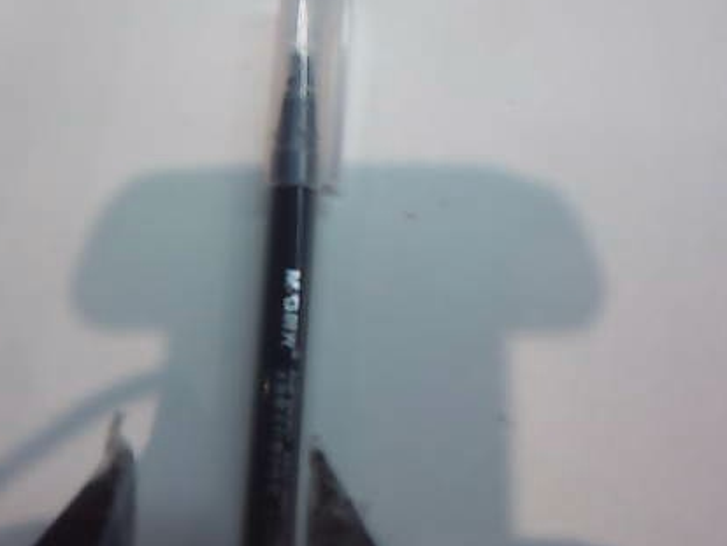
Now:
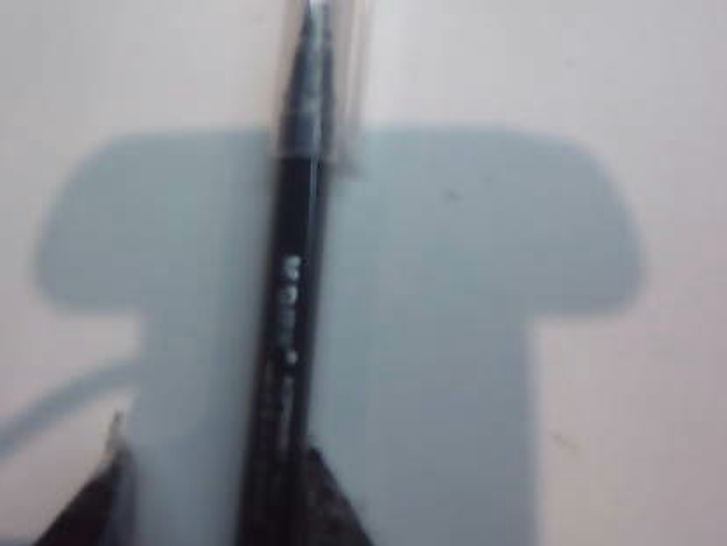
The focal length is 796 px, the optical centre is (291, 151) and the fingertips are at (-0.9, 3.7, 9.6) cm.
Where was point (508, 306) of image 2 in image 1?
[483, 322]
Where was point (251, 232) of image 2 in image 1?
[250, 251]
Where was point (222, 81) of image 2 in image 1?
[219, 122]
